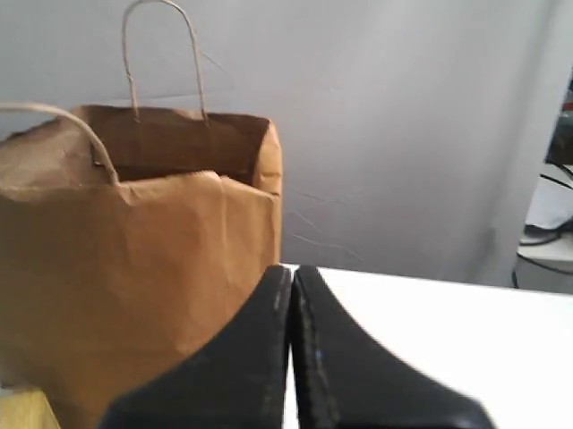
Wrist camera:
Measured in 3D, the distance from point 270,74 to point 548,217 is 65.8 centimeters.
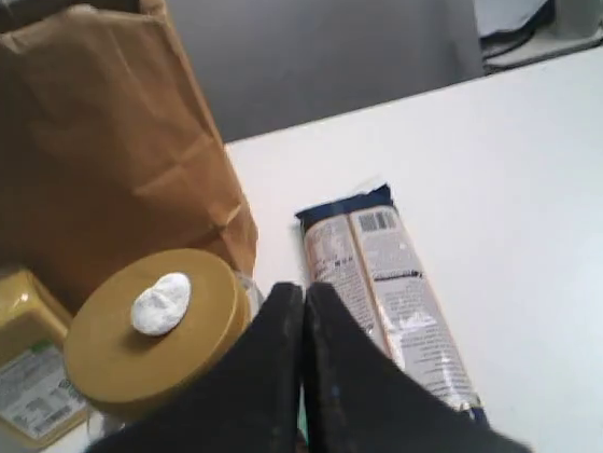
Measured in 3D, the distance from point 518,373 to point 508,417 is 3.2 centimeters.
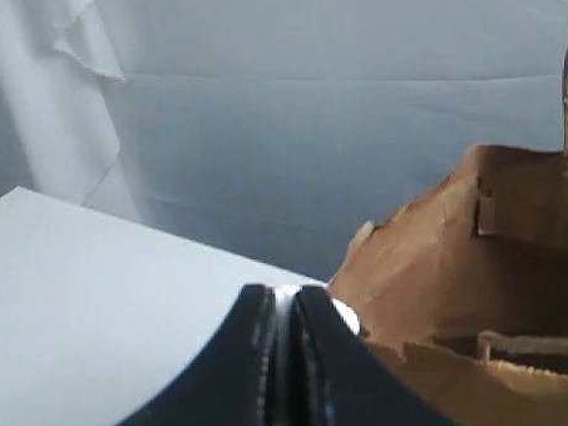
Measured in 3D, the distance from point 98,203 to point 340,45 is 57.0 centimeters.
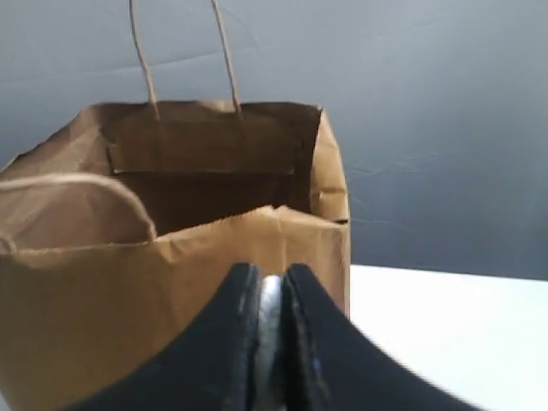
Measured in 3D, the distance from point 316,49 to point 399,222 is 32.6 centimeters.
